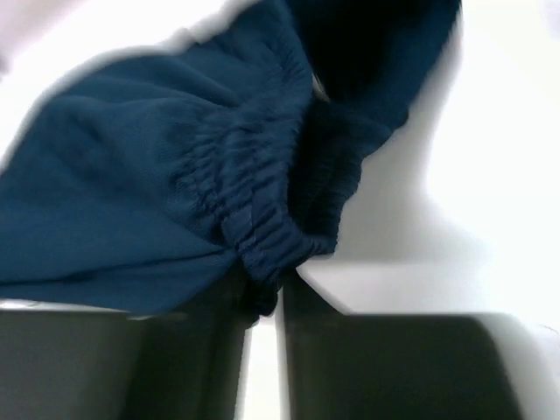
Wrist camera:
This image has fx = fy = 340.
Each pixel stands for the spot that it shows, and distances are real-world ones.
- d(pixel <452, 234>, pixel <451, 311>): 0.065 m
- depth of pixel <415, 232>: 0.300 m
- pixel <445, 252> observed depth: 0.289 m
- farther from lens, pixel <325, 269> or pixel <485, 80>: pixel <325, 269>
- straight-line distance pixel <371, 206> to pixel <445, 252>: 0.074 m
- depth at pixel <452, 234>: 0.286 m
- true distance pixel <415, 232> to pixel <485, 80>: 0.135 m
